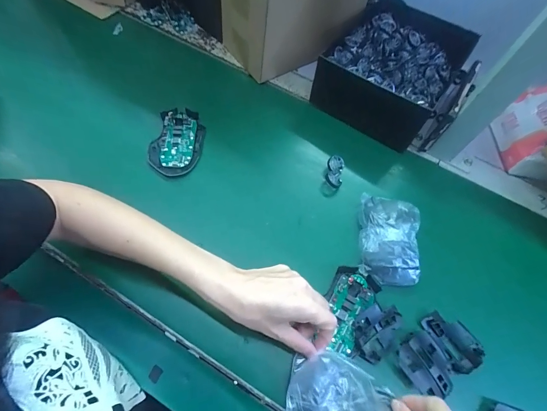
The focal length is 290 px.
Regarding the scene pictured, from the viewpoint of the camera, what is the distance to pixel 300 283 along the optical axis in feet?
0.960

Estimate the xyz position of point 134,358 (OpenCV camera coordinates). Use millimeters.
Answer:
(-145, 159, 303)

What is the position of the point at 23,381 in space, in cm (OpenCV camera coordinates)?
(-15.3, 10.7, 17.7)

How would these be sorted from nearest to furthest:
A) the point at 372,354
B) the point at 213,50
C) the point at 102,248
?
1. the point at 102,248
2. the point at 372,354
3. the point at 213,50

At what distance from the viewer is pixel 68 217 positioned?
0.283 m

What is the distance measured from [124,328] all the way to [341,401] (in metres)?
0.238

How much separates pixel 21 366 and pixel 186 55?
1.707 feet

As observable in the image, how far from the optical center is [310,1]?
0.431 m

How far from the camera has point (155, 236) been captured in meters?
0.289

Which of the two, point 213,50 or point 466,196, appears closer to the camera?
point 466,196

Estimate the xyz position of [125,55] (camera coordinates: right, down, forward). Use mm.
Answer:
(-278, -282, 547)

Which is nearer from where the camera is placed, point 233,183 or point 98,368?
point 98,368

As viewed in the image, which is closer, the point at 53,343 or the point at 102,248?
the point at 53,343

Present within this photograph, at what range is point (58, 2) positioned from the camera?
0.576m

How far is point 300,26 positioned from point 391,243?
363 millimetres

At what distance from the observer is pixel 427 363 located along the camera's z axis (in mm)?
313

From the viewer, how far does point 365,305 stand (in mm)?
342

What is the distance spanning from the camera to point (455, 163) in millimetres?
452

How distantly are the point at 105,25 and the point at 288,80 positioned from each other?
0.364 m

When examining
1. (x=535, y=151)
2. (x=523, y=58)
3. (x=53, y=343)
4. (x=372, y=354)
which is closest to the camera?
(x=53, y=343)

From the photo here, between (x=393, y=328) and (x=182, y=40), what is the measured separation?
0.591m

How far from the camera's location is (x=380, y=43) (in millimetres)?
475

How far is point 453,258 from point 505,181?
5.56 inches
